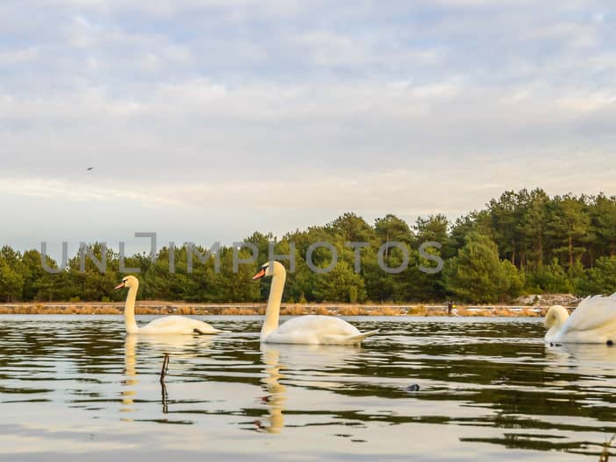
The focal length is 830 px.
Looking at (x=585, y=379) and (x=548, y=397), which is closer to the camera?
(x=548, y=397)

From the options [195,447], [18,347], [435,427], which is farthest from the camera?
[18,347]

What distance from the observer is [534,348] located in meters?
16.1

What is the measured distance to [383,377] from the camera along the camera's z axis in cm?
982

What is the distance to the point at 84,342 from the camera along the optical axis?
57.4 ft

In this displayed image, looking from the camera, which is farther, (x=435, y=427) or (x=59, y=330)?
(x=59, y=330)

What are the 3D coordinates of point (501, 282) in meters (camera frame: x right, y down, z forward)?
(18.12, 4.90, 79.96)

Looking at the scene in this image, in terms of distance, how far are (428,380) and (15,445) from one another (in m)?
5.60

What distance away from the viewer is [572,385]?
355 inches

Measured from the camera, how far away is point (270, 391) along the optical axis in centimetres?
825

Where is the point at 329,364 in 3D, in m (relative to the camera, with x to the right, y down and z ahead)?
(0.29, 1.91, 11.82)

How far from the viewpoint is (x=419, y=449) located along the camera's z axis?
4.95 meters

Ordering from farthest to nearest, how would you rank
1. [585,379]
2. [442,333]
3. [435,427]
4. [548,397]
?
1. [442,333]
2. [585,379]
3. [548,397]
4. [435,427]

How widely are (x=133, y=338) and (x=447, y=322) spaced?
20.7 metres

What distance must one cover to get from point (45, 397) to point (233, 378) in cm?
261

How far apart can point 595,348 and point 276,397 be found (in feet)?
33.3

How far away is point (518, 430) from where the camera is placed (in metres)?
5.76

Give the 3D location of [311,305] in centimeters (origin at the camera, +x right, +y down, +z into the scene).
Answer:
(17, 663, 7306)

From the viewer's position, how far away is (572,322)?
16284 millimetres

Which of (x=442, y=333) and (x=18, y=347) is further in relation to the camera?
(x=442, y=333)

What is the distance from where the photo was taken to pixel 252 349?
1535cm

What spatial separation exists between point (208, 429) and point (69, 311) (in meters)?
55.2

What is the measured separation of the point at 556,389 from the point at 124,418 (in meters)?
4.58
